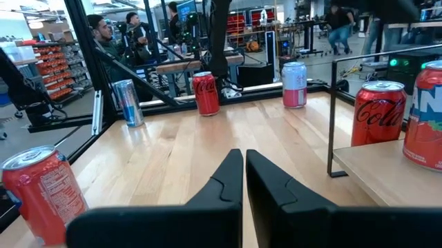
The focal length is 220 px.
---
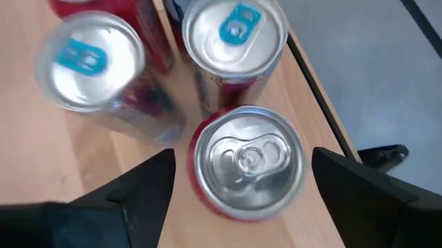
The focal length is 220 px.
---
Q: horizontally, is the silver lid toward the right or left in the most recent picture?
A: left
